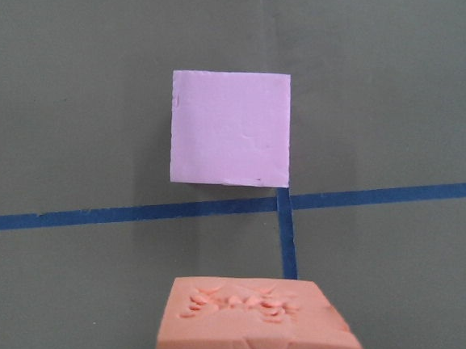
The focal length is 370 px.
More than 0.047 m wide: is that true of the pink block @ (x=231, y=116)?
yes
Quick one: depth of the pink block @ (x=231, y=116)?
approx. 0.195 m
